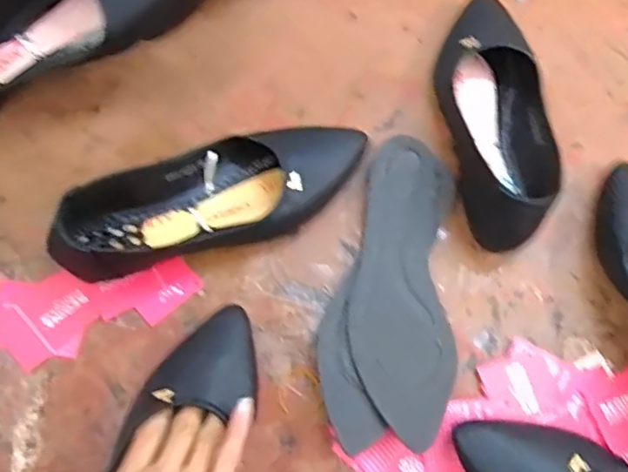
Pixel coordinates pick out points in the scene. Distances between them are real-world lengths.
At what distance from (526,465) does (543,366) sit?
0.292ft

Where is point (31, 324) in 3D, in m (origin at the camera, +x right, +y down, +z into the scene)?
(-0.222, 0.069, 0.470)

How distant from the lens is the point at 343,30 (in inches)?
23.34

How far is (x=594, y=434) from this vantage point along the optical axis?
0.454 meters

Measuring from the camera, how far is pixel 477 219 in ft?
1.675

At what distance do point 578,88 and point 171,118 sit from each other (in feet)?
1.275

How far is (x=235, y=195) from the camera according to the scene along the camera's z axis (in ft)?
1.684

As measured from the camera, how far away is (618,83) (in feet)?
1.927

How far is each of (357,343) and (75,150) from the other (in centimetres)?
30.3

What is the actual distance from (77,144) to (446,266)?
34.2 cm

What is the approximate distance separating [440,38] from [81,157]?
1.189ft

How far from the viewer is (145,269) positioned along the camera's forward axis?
0.487m

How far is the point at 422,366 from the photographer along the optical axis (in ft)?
1.519

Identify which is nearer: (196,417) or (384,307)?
(196,417)

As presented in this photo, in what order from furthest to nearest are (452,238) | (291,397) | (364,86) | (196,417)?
(364,86)
(452,238)
(291,397)
(196,417)

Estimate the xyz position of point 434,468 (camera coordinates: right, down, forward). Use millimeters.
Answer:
(90, 173, 445)

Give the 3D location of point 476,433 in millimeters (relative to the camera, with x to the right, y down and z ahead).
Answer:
(116, 141, 429)

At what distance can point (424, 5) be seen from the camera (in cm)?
60.6

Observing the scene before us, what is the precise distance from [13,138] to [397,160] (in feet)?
1.114

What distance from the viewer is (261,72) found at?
0.577 metres

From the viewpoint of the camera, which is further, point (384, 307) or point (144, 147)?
point (144, 147)

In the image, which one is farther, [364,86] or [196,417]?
[364,86]

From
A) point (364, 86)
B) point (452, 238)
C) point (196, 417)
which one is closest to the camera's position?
point (196, 417)
